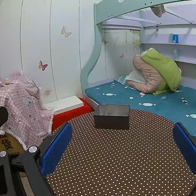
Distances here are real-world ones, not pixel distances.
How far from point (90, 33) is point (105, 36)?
226 millimetres

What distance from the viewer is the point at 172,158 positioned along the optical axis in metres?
0.311

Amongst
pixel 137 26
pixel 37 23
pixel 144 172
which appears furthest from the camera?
pixel 137 26

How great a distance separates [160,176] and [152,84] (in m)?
1.263

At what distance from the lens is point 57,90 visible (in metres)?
1.652

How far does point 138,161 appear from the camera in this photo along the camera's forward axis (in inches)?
13.35

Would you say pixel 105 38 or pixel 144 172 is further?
pixel 105 38

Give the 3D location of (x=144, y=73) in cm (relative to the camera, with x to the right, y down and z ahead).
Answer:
(57.1, -30.9, 146.5)

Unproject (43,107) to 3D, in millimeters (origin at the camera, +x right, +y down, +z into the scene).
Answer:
(-660, 121, 1418)

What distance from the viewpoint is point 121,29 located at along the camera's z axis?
1.759 metres

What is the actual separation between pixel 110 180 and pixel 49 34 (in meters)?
1.608

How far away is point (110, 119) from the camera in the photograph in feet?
1.622

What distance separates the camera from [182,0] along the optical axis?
1.570 ft

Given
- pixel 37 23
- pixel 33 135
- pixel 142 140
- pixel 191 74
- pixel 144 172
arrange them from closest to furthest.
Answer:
1. pixel 144 172
2. pixel 142 140
3. pixel 33 135
4. pixel 37 23
5. pixel 191 74

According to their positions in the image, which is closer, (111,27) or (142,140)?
(142,140)

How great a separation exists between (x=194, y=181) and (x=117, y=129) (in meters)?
0.361

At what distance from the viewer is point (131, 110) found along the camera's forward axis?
2.081ft

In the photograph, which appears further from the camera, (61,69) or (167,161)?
(61,69)

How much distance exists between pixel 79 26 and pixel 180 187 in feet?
5.939

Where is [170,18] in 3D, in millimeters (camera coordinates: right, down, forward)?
(1029, -1180, 1339)

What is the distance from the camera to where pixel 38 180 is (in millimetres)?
53

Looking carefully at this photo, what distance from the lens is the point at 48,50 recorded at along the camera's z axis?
4.672 feet

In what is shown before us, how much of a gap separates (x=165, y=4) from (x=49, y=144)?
7.119 ft
